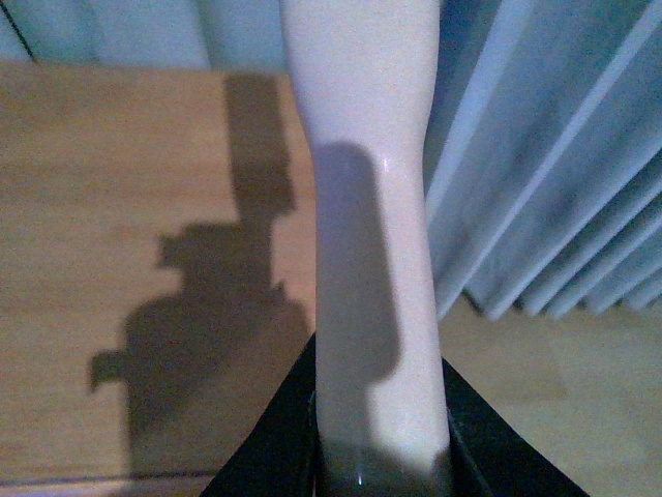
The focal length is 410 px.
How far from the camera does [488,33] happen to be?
0.362 meters

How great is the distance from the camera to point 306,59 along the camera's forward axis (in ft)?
0.298

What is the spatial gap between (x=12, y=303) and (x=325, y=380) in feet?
1.040

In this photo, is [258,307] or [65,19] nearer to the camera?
[258,307]

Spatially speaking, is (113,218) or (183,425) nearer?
(183,425)

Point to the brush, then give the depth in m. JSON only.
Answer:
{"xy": [362, 207], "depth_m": 0.078}

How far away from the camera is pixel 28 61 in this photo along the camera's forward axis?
457 mm

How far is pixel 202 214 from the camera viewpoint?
1.167 ft

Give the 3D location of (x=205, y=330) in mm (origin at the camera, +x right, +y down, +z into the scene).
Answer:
(-90, 55, 295)

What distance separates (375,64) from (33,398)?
0.965 ft

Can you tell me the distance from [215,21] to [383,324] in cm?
45.7

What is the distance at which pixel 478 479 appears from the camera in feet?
0.199

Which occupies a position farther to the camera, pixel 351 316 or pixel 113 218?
pixel 113 218

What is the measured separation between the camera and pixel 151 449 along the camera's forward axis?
0.248 meters

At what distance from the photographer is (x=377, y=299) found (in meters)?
0.073

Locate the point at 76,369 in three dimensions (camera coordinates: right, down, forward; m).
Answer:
(-0.170, 0.077, 0.272)

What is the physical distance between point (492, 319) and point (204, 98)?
68.6 cm

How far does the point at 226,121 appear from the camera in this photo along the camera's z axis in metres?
0.427
